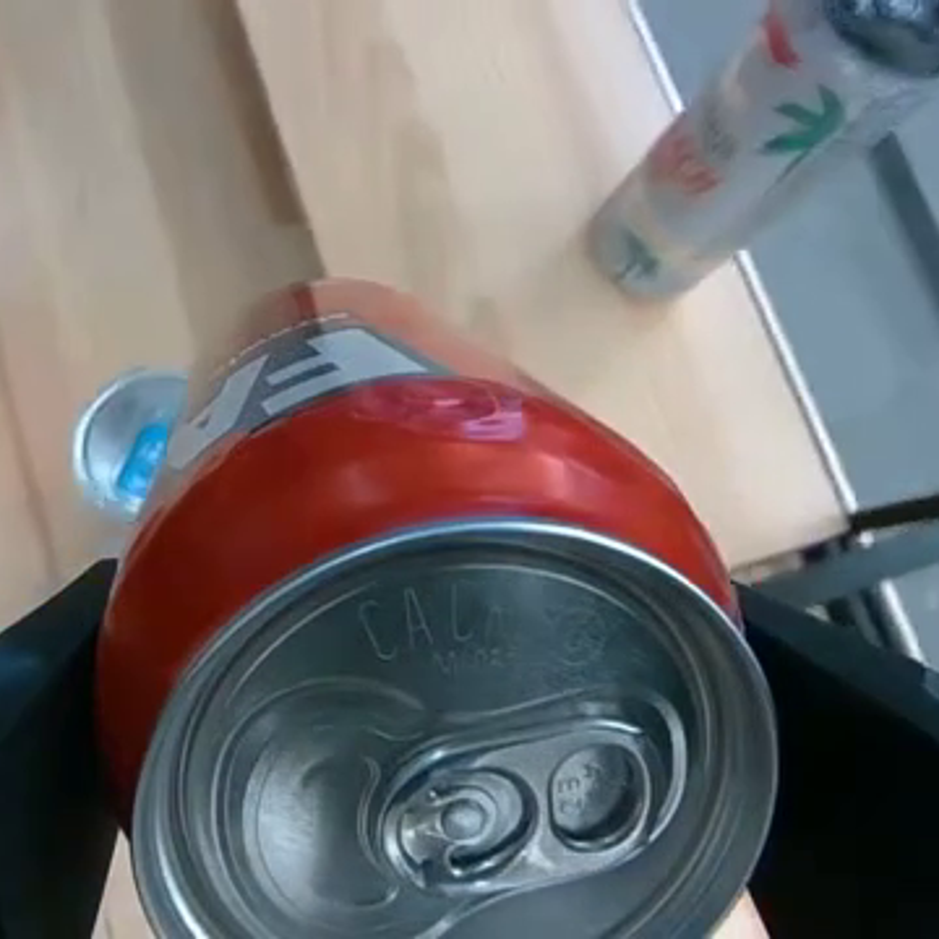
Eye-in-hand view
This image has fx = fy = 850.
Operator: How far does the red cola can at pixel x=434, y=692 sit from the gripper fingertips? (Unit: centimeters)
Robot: 4.5
